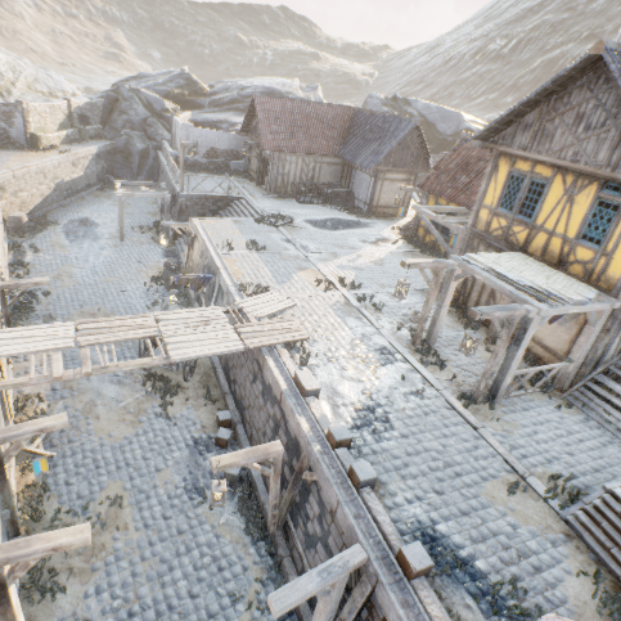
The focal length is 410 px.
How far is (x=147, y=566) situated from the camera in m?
9.54

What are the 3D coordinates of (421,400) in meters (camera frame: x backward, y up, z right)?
(-11.23, -2.34, 2.87)

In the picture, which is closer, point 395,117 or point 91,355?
point 91,355

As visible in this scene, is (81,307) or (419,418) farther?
(81,307)

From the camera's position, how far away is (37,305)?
1749 cm

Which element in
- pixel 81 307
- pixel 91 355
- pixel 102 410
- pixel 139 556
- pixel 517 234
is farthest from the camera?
pixel 81 307

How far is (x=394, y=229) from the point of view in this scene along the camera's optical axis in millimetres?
24701

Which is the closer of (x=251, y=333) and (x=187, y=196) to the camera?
(x=251, y=333)

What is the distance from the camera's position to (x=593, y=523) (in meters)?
8.52

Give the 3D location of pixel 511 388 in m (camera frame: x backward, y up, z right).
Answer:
(-11.97, -2.14, 5.52)

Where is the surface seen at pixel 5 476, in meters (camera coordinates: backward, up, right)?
(-8.21, -3.37, -6.24)

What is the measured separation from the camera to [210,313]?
500 inches

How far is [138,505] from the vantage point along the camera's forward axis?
1069 centimetres

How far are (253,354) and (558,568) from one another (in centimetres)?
862

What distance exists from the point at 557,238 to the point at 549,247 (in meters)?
0.36

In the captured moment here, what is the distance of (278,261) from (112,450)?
9.59m

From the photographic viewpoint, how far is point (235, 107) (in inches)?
1629

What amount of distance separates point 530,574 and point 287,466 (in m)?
5.28

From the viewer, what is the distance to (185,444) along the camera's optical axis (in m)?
12.6

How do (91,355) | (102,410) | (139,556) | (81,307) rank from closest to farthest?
(139,556), (102,410), (91,355), (81,307)

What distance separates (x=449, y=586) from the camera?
717 cm

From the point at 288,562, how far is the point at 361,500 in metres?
3.18

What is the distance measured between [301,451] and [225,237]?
40.3 feet
